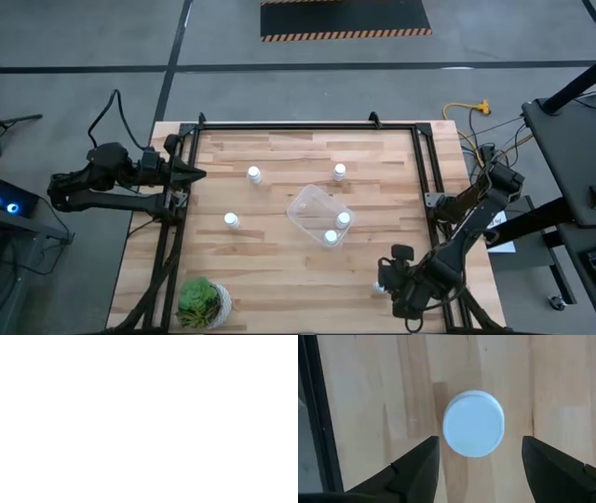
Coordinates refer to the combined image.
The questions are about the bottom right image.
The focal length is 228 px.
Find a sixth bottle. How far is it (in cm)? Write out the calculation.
Pixel: (472, 423)
Endpoints: (442, 423), (504, 423)
Size in the image = 504 - 442 = 62 px
Real size: about 3.5 cm
Distance from the camera = focal length * real size / size in the image = 228 * 3.5 / 62 = 12.9 cm
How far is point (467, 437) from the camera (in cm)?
13.1
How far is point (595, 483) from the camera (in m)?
0.063
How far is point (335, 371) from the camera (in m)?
0.200
